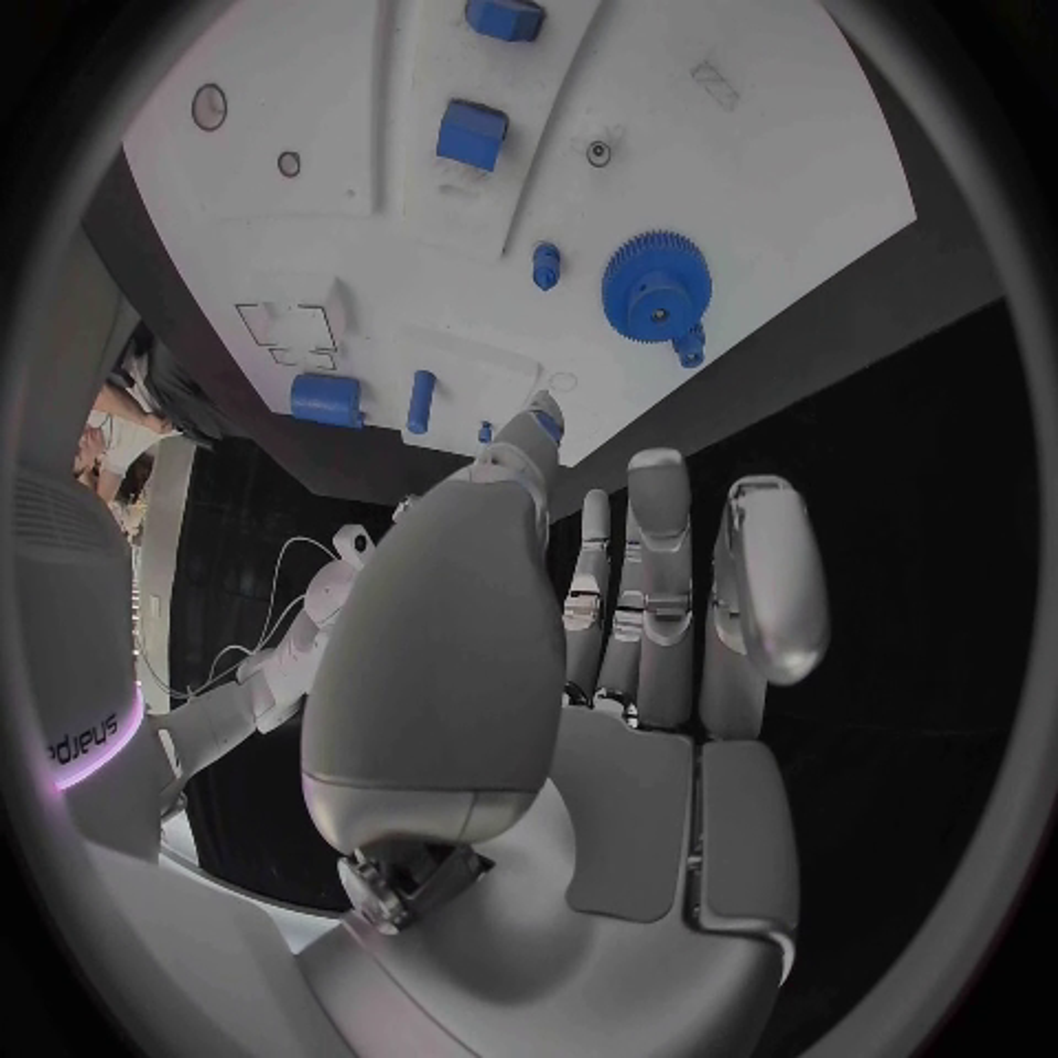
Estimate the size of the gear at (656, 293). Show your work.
Real size: about 4.9 cm
Opposite edges: (656, 232), (656, 340)
Apparent size = 340 - 232 = 108 px
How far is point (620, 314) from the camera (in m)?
0.15
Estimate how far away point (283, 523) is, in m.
1.03
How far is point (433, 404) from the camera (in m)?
0.24
